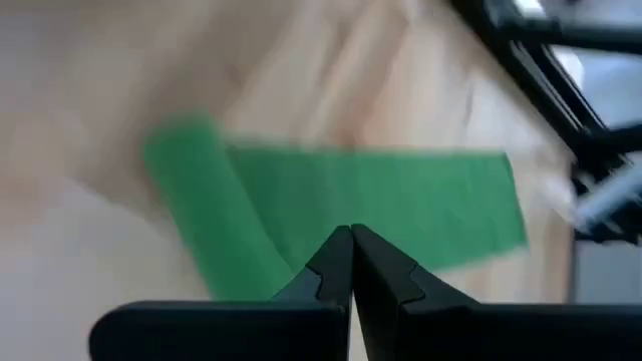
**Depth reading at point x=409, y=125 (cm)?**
~28.1 cm

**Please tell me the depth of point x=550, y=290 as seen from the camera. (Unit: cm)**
~35.5 cm

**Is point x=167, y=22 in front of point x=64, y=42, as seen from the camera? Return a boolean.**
False

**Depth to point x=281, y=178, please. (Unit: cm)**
~20.9 cm

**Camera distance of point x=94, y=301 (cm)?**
~15.0 cm

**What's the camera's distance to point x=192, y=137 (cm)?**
~18.5 cm

